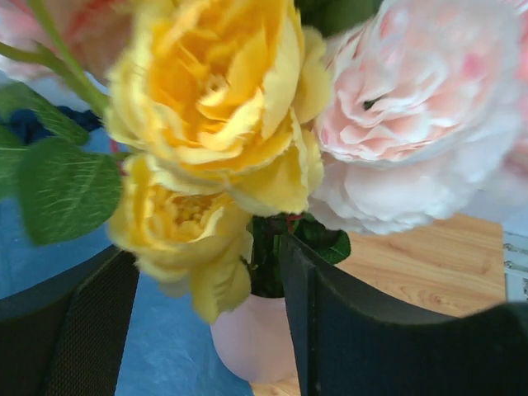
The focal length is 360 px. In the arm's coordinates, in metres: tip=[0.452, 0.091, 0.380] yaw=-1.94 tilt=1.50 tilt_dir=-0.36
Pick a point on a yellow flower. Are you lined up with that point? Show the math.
Yellow flower: pixel (219, 78)
Spot straight below the gripper: (211, 242)
Error right in the image ≈ 0.008 m
Error up in the image ≈ -0.008 m (measured parallel to the ground, though from here the point appears above the landing spot)
Image right, in the arm's axes = (cos(yaw), sin(yaw)) = (cos(-1.94), sin(-1.94)) = (-0.361, -0.933)
Image up, in the arm's axes = (-sin(yaw), cos(yaw)) = (0.933, -0.361)
Move = error right * image right + error up * image up = 0.008 * (-0.361, -0.933) + (-0.008) * (0.933, -0.361) = (-0.010, -0.005) m
Goal = tip + move = (0.452, 0.091) + (-0.010, -0.005) = (0.442, 0.086) m
Distance to move = sqrt((-0.010)^2 + (-0.005)^2) = 0.011 m
Lined up (within 0.02 m)? 0.011 < 0.02, so yes
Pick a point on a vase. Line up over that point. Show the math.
Vase: pixel (249, 358)
Spot straight below the gripper: (211, 242)
Error right in the image ≈ 0.021 m
Error up in the image ≈ 0.005 m (measured parallel to the ground, though from here the point appears below the landing spot)
Image right, in the arm's axes = (cos(yaw), sin(yaw)) = (cos(-1.94), sin(-1.94)) = (-0.361, -0.933)
Image up, in the arm's axes = (-sin(yaw), cos(yaw)) = (0.933, -0.361)
Move = error right * image right + error up * image up = 0.021 * (-0.361, -0.933) + 0.005 * (0.933, -0.361) = (-0.003, -0.021) m
Goal = tip + move = (0.452, 0.091) + (-0.003, -0.021) = (0.449, 0.070) m
Distance to move = sqrt((-0.003)^2 + (-0.021)^2) = 0.021 m
Lined up to begin with (within 0.02 m)? 0.021 >= 0.02, so no
